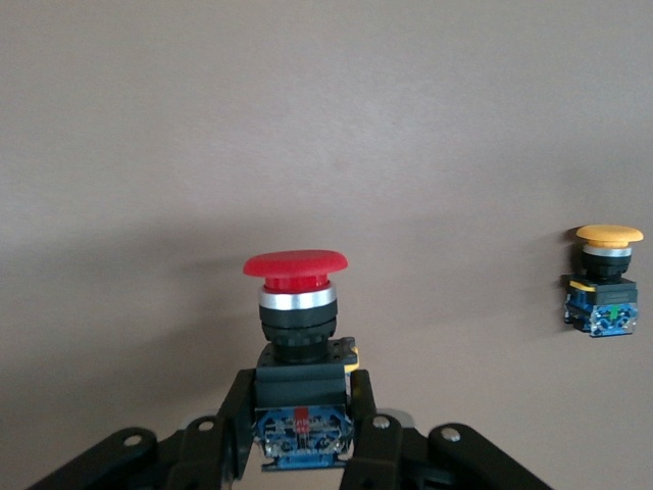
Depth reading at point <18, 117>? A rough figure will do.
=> 236 mm
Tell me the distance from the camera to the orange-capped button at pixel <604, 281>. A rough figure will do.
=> 281 mm
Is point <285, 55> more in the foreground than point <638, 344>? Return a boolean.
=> True
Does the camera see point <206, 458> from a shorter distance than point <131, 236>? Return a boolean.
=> True
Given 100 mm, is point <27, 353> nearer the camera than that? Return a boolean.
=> False
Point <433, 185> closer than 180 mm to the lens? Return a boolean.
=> False
